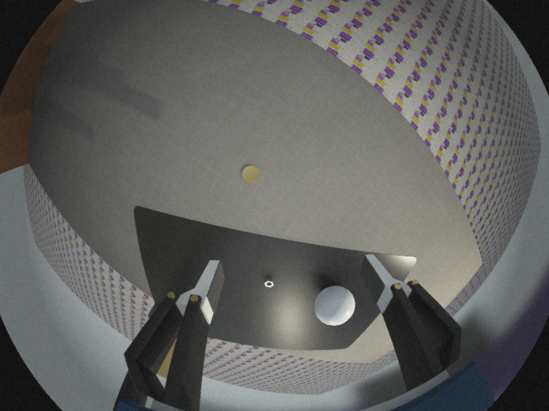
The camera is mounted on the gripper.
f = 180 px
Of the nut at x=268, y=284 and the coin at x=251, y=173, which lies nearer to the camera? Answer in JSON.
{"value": "coin"}

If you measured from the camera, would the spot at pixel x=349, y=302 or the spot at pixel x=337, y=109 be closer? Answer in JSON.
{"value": "spot at pixel x=337, y=109"}

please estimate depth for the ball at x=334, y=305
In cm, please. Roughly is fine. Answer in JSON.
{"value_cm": 23}

